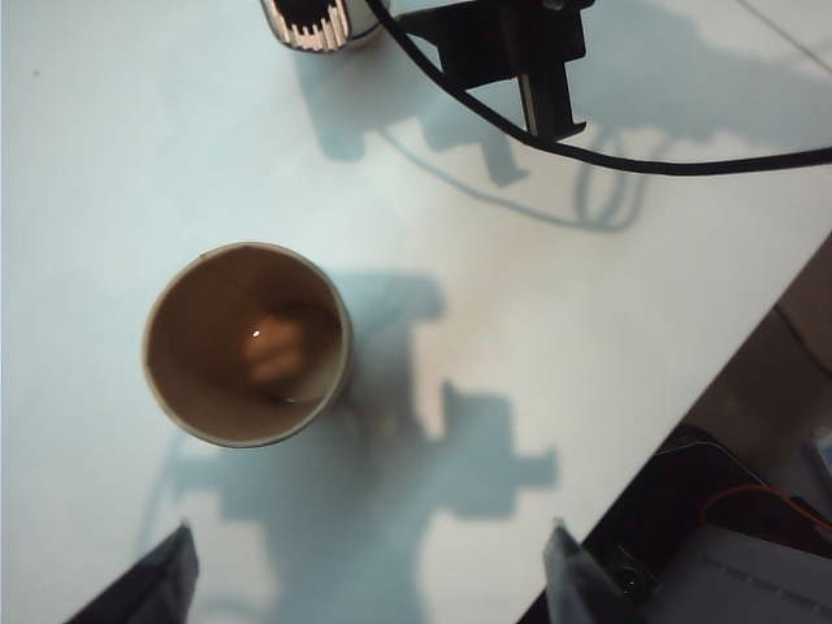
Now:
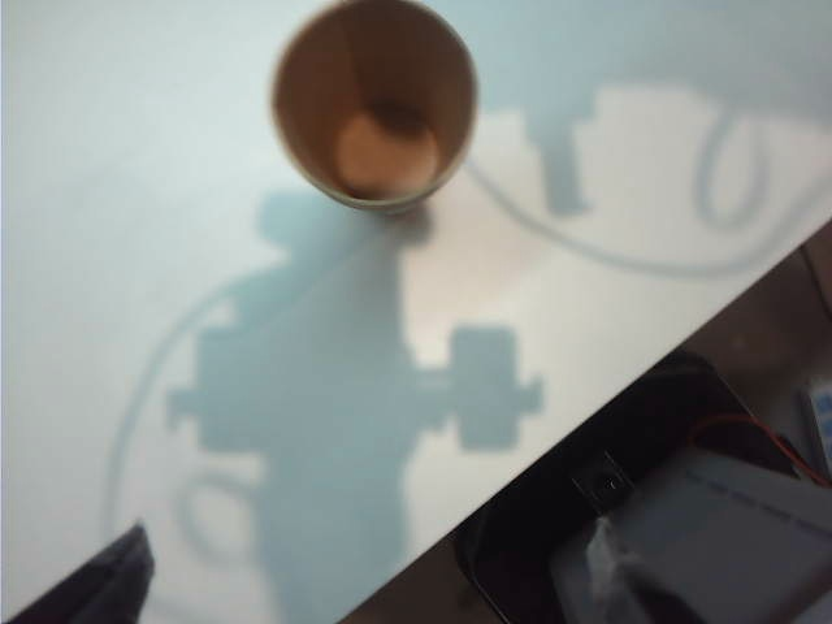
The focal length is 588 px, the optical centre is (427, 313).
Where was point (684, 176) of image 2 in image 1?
[595, 317]
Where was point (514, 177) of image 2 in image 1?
[429, 346]
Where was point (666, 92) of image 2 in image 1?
[561, 242]
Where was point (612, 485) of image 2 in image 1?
[632, 583]
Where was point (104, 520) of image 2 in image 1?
out of view
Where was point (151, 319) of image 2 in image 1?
[83, 552]
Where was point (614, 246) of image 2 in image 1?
[541, 397]
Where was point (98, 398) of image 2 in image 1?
out of view
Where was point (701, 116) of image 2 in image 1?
[599, 258]
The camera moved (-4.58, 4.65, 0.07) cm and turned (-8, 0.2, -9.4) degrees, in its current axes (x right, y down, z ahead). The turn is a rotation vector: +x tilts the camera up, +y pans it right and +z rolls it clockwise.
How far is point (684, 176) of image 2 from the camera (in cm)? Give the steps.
In image 1: (595, 317)
Lens distortion: small
Corrected for the turn = (595, 317) rotated by (8, -0.2, 9.4) degrees = (598, 262)
Parallax in x = 598 - 684 = -86 px
Pixels from centre = 598 - 427 = 171 px
Depth = (focal length * move right - pixels from centre * move ahead) / parallax = (588 * (-4.58) - 171 * 0.07) / (-86) = (-2693.04 - 11.97) / (-86) = -2705.01 / (-86) = 31.5 cm
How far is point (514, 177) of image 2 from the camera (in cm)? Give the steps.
In image 1: (429, 346)
Lens distortion: small
Corrected for the turn = (429, 346) rotated by (8, -0.2, 9.4) degrees = (428, 264)
Parallax in y = 264 - 177 = 87 px
Pixels from centre = 264 - 313 = -49 px
Depth = (focal length * move down - pixels from centre * move ahead) / parallax = (588 * 4.65 - (-49) * 0.07) / 87 = (2734.2 - (-3.43)) / 87 = 2737.63 / 87 = 31.5 cm
